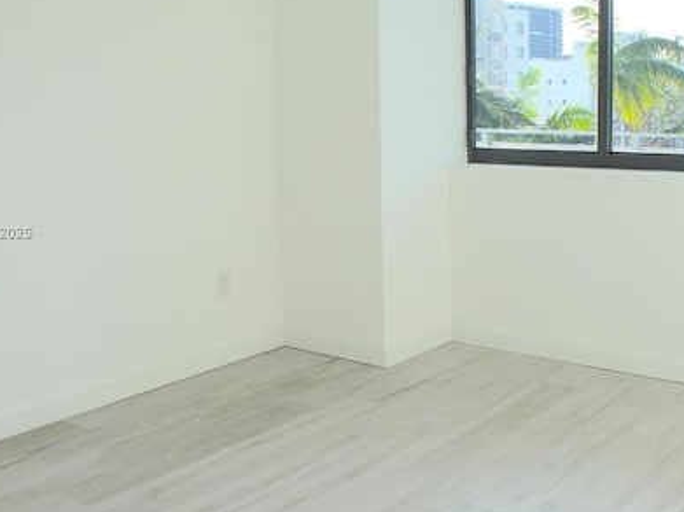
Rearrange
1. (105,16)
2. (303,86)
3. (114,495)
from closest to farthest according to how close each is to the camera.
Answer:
1. (114,495)
2. (105,16)
3. (303,86)

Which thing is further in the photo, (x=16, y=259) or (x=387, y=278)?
(x=387, y=278)

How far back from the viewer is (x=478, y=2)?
4.70m

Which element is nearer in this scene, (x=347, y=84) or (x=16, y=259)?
(x=16, y=259)

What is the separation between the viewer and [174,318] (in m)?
4.32

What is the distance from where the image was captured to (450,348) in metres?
4.72

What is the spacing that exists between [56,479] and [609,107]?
273 centimetres

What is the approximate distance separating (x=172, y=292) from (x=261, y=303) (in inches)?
22.3

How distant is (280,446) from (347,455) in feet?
0.85

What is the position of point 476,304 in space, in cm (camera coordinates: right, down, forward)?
(65, 23, 475)

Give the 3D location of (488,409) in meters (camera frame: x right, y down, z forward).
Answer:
(0.58, 0.60, 3.88)

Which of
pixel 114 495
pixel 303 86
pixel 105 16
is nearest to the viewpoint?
pixel 114 495

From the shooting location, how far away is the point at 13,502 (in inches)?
124

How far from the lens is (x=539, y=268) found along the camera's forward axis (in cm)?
450

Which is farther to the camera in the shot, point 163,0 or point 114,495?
point 163,0

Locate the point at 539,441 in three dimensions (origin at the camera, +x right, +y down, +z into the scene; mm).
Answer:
(705, 661, 3538)

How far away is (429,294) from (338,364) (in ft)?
1.82

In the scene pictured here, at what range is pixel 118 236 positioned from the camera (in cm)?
404

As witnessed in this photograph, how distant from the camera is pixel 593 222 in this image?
14.1 ft

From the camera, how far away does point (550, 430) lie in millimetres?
3635

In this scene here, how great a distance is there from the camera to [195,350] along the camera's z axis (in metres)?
4.42

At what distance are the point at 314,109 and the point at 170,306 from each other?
1.11 meters

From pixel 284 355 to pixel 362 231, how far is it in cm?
72
